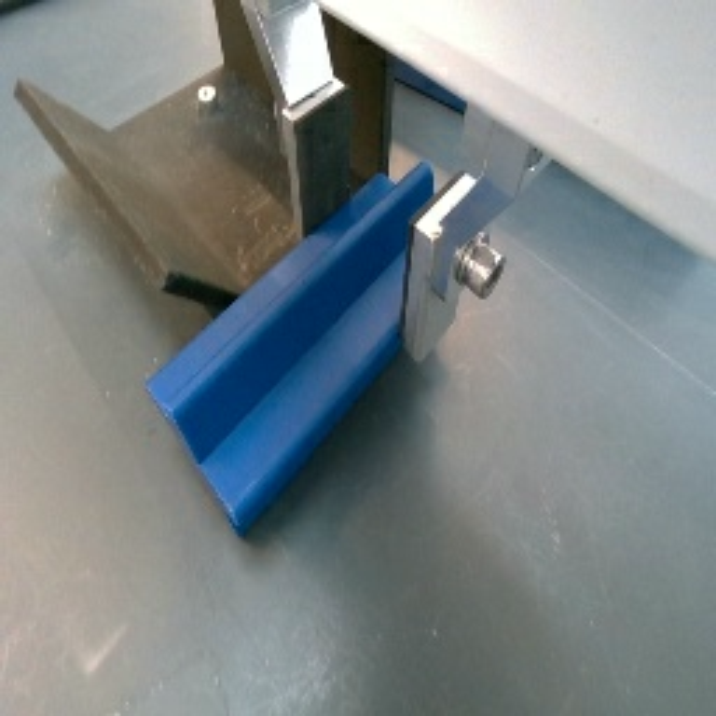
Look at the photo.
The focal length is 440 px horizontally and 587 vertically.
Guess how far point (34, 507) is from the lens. 13.7 centimeters, roughly.
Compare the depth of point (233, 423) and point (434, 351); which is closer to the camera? Going with point (233, 423).
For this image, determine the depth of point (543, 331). That's 16.8 centimeters.
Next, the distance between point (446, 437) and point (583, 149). It's about 9.5 centimeters.
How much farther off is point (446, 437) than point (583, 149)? I'd say 8.5 centimeters.
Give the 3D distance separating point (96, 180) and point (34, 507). ~8.4 centimeters
